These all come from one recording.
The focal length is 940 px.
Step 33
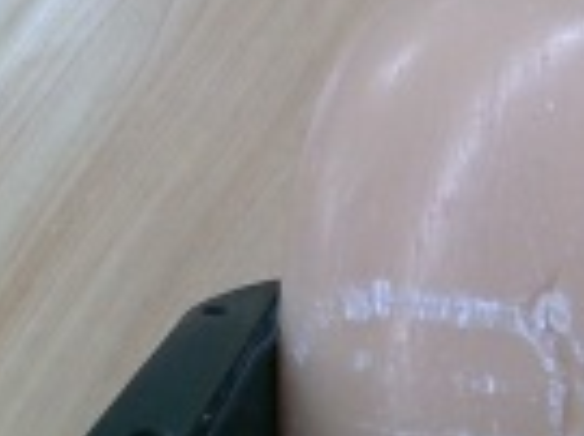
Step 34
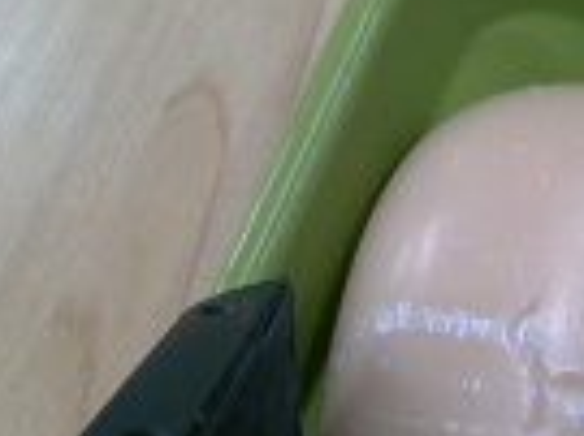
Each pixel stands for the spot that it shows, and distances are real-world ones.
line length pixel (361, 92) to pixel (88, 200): 72 millimetres
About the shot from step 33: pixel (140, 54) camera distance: 245 millimetres
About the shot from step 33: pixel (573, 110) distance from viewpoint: 73 millimetres
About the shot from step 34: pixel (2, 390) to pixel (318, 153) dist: 80 millimetres
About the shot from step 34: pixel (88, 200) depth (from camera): 168 millimetres
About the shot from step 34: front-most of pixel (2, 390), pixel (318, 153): pixel (318, 153)
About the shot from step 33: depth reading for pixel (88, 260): 229 millimetres
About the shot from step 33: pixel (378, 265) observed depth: 74 millimetres
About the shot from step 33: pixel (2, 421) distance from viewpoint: 221 millimetres
